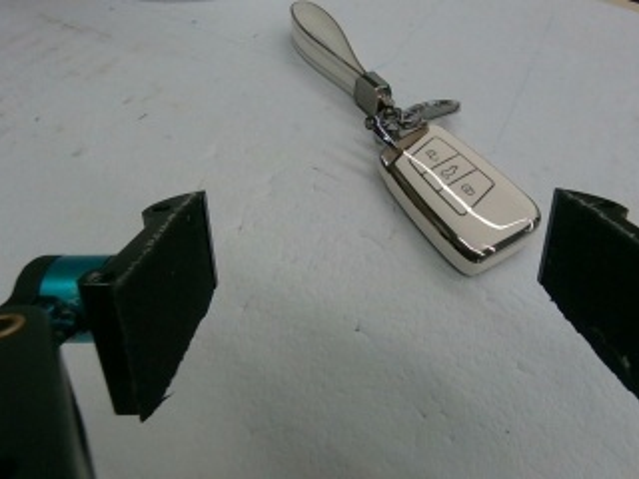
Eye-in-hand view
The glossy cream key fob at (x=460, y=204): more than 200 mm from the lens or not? No.
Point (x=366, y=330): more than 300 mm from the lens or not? No.
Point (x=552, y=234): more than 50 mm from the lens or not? Yes.
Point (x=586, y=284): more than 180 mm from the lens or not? No.
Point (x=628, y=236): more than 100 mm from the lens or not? No.
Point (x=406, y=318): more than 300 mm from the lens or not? No.
